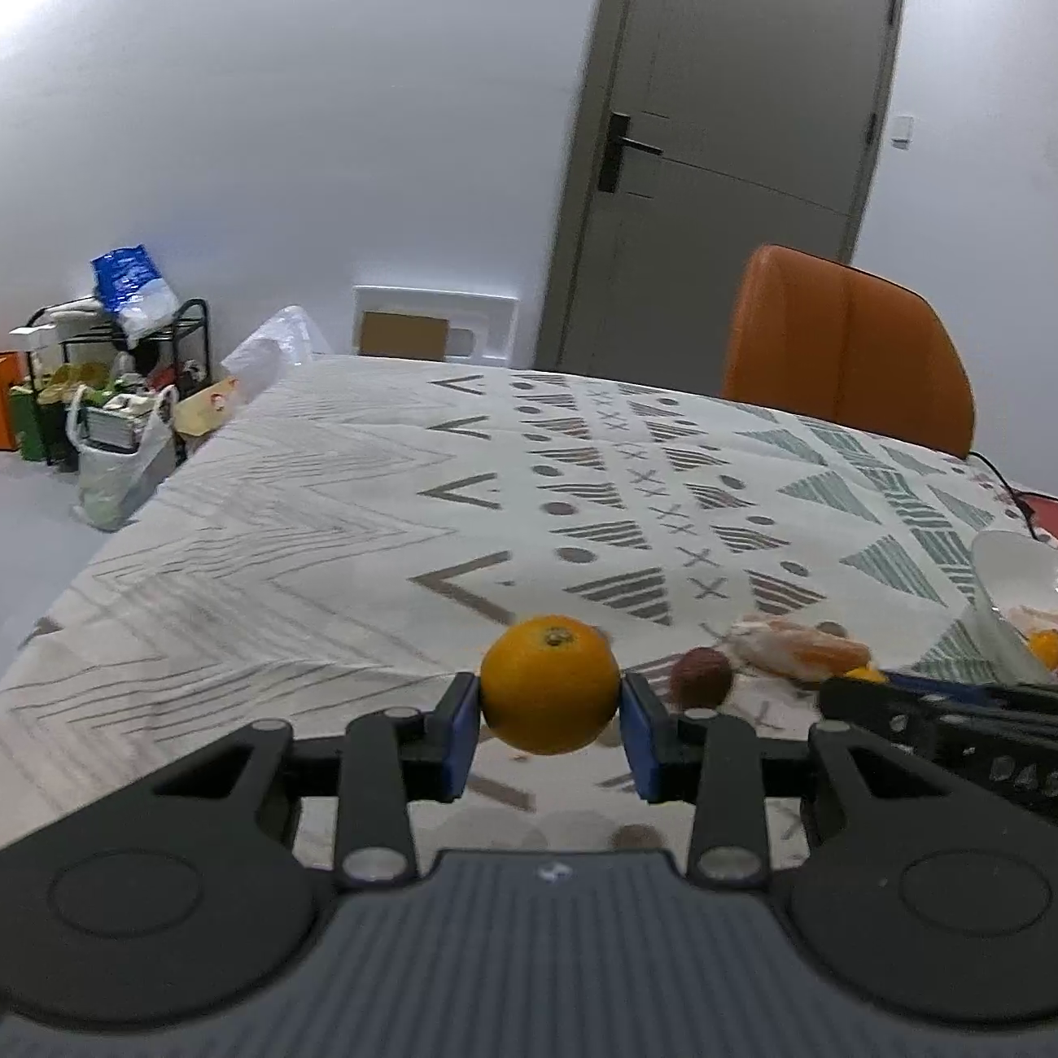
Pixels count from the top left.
Input: Find the distance between the orange fruit located at <548, 681> and the plate located at <1017, 570>. Measure in inches.
Output: Approximately 14.5 inches.
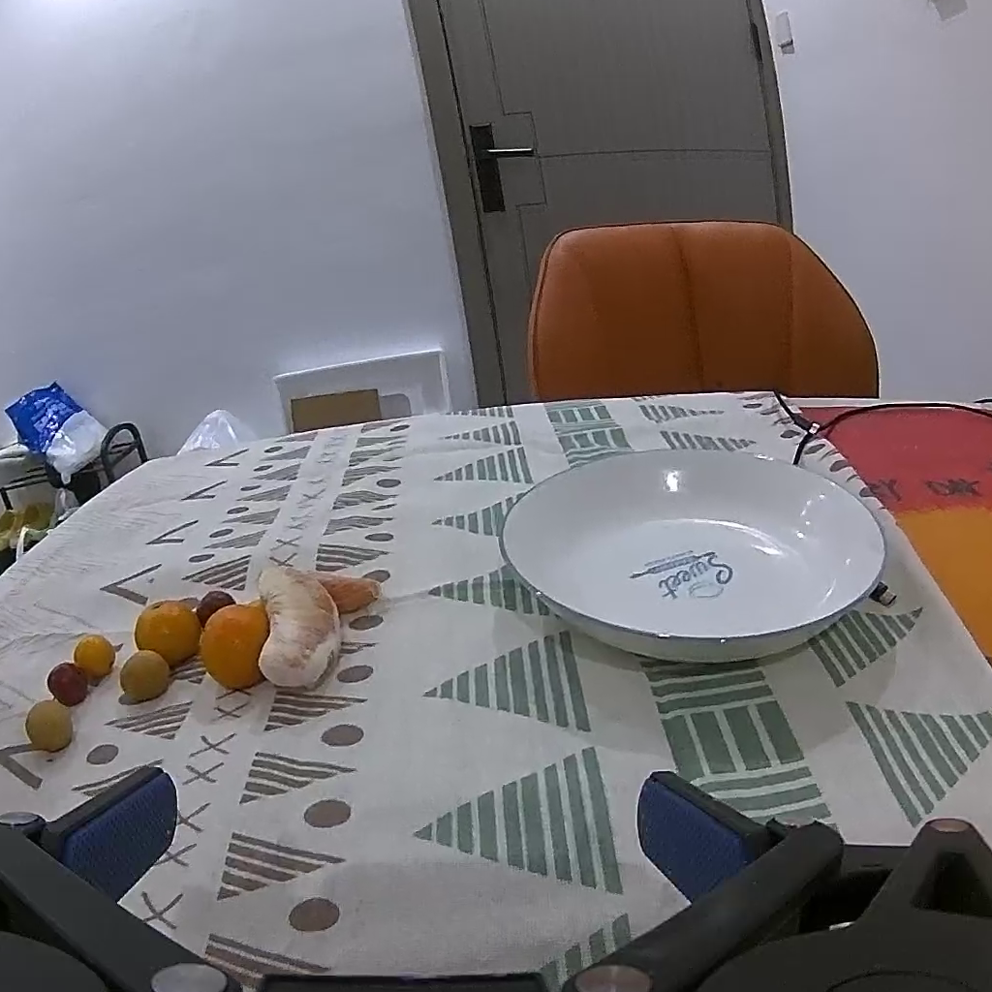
Input: Find the distance between the dark red fruit located at <68, 681> and the peeled segment located at <298, 650>. Measure in inches.
Output: Approximately 5.6 inches.
